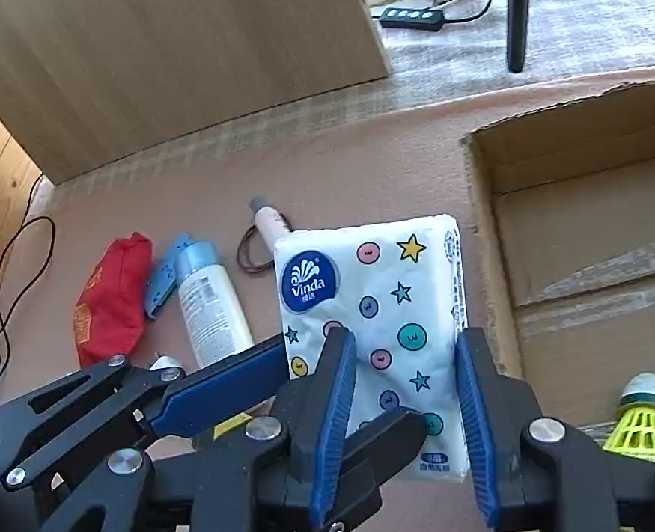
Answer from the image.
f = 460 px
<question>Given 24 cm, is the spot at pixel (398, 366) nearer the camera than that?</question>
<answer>Yes</answer>
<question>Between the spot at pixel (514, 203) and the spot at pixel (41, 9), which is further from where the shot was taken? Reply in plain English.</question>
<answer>Checking the spot at pixel (41, 9) against the spot at pixel (514, 203), the farther from the camera turns out to be the spot at pixel (41, 9).</answer>
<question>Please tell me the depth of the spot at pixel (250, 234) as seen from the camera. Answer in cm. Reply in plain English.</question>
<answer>Along the camera's viewing axis, the spot at pixel (250, 234) is 37.3 cm out.</answer>
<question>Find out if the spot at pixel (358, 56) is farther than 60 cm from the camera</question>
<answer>No</answer>
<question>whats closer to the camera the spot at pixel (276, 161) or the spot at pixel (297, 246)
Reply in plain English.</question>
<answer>Measured from the camera, the closer of the spot at pixel (276, 161) and the spot at pixel (297, 246) is the spot at pixel (297, 246).</answer>
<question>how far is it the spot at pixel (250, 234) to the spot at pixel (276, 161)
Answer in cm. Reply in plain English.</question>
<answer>The distance from the spot at pixel (250, 234) to the spot at pixel (276, 161) is 7.2 cm.</answer>
